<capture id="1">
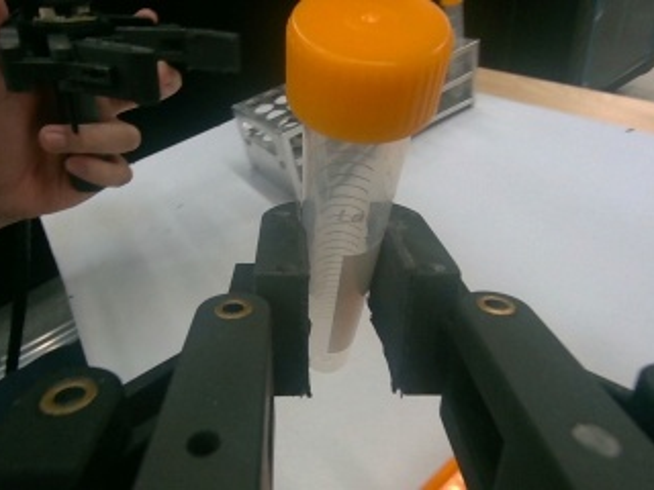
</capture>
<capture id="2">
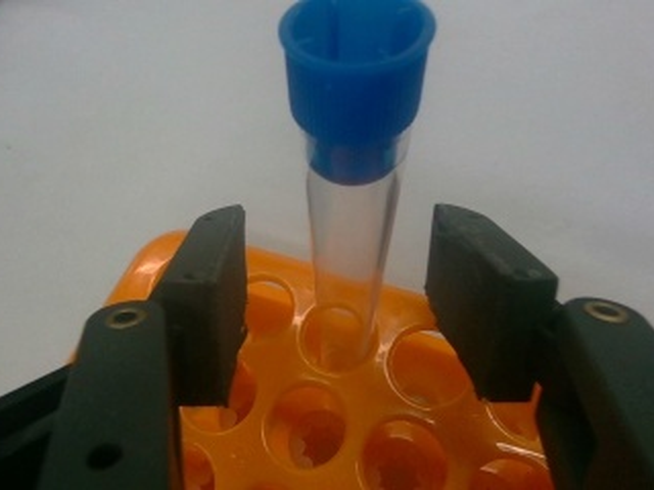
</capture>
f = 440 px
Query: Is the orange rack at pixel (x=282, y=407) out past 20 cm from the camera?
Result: no
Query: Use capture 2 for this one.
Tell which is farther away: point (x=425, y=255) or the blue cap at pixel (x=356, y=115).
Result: point (x=425, y=255)
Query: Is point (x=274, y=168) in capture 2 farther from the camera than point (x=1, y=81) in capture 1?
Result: no
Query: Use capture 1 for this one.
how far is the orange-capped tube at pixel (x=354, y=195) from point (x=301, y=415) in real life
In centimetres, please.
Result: 21.5
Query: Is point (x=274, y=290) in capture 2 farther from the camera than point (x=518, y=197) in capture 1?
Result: no
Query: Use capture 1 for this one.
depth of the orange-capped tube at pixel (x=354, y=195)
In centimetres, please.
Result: 7.3
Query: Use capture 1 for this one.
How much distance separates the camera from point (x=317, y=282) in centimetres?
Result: 9.5
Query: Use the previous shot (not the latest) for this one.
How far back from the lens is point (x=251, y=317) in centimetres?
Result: 7.2
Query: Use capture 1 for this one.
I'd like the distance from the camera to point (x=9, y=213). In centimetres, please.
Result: 29.2
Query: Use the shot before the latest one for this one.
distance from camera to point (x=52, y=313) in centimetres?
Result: 126.0
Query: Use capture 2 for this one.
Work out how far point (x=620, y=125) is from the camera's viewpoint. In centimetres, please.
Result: 19.9
